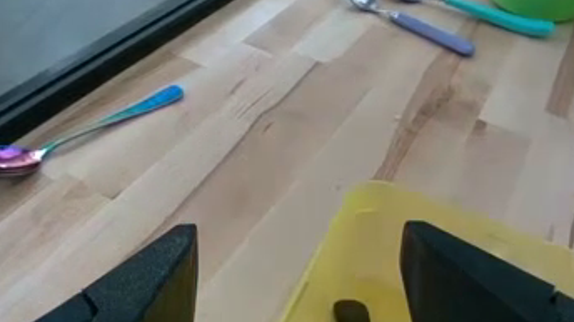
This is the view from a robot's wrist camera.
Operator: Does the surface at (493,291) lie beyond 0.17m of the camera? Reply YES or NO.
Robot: NO.
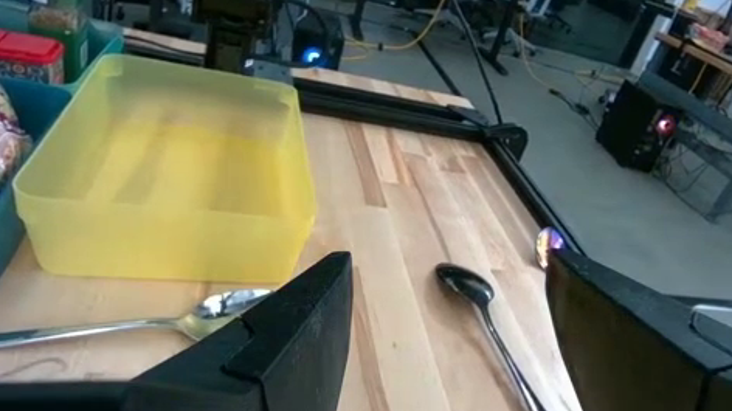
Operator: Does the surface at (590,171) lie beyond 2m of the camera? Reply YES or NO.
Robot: YES.
